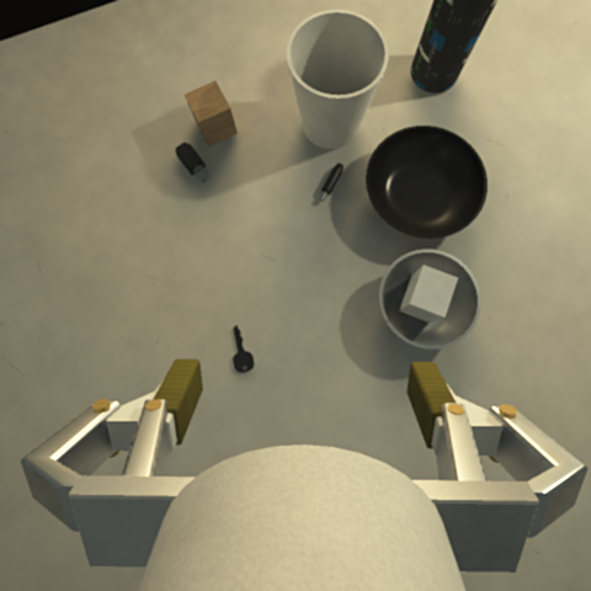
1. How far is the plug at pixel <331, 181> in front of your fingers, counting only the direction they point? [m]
0.315 metres.
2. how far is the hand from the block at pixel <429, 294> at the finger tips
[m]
0.246 metres.
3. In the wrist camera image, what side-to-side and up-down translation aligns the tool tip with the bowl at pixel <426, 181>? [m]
Right 0.126 metres / up 0.026 metres.
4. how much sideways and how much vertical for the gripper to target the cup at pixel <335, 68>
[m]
Right 0.028 metres / up 0.134 metres.
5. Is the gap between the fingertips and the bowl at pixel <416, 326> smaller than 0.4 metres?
Yes.
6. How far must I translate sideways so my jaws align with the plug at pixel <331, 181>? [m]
Right 0.026 metres.
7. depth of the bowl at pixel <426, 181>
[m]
0.433 metres.
